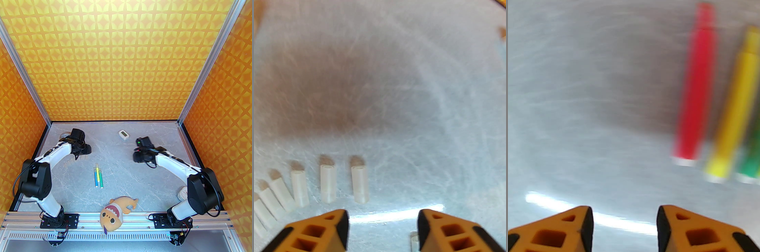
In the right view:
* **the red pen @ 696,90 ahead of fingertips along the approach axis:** 8 cm.
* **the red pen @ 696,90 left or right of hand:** Right.
